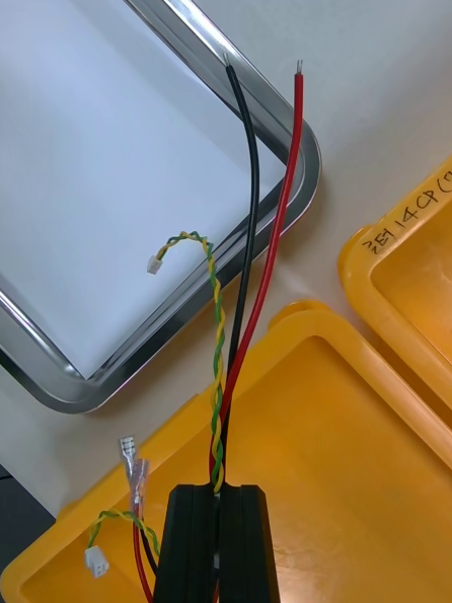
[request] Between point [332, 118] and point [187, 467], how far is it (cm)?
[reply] 27.1 cm
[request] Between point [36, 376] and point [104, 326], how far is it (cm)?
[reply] 5.9 cm
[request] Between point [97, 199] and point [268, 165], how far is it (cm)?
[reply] 12.0 cm
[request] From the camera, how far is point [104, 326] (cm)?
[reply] 29.6 cm
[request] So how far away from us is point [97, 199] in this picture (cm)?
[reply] 27.8 cm
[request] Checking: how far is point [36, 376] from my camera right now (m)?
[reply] 0.284 m
